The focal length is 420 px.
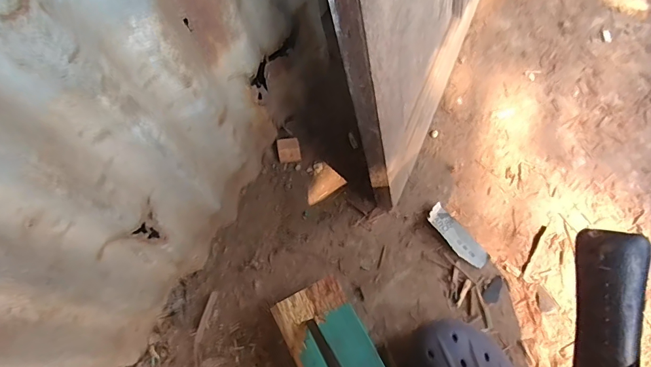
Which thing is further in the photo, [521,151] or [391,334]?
[521,151]

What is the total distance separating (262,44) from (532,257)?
481 millimetres

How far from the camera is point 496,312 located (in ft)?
1.87

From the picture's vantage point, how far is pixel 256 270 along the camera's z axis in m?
0.61

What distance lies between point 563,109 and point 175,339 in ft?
2.36

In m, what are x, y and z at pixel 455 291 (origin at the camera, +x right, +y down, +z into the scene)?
(0.182, 0.151, 0.586)

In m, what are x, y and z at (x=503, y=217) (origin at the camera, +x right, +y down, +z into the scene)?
(0.269, 0.051, 0.632)

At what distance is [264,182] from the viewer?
0.67 metres

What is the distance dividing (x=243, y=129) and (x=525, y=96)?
0.48 metres

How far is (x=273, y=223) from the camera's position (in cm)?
63.8

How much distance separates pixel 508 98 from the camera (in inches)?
28.12

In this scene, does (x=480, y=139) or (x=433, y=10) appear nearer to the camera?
(x=433, y=10)

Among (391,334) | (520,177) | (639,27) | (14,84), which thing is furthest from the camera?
(639,27)

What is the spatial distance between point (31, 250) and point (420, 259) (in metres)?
0.46

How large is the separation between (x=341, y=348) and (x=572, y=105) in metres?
0.56

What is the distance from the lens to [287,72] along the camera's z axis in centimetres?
62.5

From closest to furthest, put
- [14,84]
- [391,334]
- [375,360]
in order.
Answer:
1. [14,84]
2. [375,360]
3. [391,334]

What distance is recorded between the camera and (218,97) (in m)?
0.49

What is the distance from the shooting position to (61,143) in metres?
0.32

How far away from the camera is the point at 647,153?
0.68 m

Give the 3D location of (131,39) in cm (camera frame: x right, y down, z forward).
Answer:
(-16.2, -12.0, 35.0)

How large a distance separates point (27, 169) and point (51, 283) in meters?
0.12

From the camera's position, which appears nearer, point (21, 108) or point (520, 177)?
point (21, 108)
